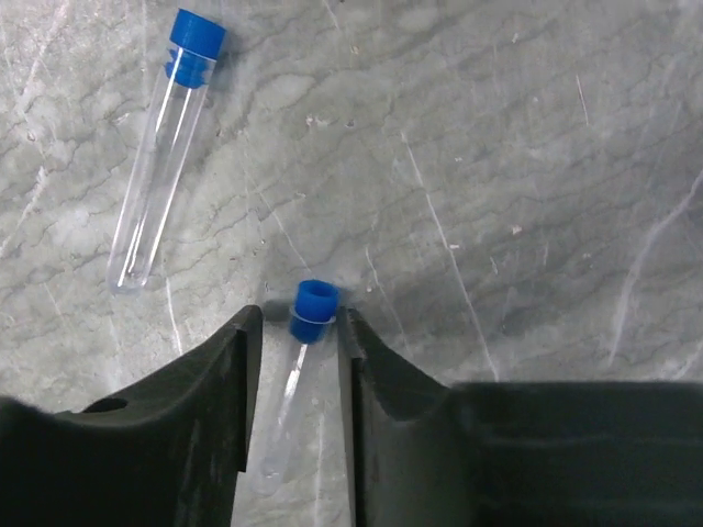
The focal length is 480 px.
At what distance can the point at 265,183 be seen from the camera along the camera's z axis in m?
0.139

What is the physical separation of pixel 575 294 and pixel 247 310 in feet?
0.323

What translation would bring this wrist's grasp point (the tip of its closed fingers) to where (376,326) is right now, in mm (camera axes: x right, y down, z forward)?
(24, 2, 5)

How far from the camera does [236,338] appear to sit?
4.89 inches

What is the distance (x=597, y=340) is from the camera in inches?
5.98

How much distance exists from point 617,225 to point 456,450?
118 mm

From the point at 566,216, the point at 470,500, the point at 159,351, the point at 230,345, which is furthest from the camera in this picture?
the point at 159,351

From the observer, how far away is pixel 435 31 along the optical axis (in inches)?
4.88

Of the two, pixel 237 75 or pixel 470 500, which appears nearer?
pixel 470 500

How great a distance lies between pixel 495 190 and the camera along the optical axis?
0.137 metres

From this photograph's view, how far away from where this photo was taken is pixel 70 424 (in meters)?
0.040

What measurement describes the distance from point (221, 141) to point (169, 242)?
0.119 feet

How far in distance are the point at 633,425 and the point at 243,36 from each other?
126mm

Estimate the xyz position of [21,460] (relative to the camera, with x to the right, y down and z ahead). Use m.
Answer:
(-0.028, 0.017, 0.038)

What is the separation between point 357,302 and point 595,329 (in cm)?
7.3

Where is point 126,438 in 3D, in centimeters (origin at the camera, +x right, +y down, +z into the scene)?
(-2.5, 2.0, 5.2)

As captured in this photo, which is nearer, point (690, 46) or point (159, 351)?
point (690, 46)

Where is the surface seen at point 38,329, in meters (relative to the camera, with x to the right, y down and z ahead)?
(-0.109, 0.023, 0.158)

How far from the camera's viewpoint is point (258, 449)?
0.172 metres

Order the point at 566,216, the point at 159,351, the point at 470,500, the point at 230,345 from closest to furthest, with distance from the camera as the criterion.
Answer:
the point at 470,500 → the point at 230,345 → the point at 566,216 → the point at 159,351

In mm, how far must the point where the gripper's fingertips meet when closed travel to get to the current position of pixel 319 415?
39

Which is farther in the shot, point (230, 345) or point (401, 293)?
point (401, 293)

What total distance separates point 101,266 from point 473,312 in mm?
120

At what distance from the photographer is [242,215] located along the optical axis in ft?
0.466

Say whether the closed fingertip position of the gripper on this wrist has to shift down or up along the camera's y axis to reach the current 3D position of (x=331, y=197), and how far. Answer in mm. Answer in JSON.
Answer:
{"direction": "up", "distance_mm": 37}

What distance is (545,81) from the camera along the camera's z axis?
0.127 meters

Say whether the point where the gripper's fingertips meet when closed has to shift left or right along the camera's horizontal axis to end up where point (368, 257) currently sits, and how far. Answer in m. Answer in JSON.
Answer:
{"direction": "right", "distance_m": 0.021}
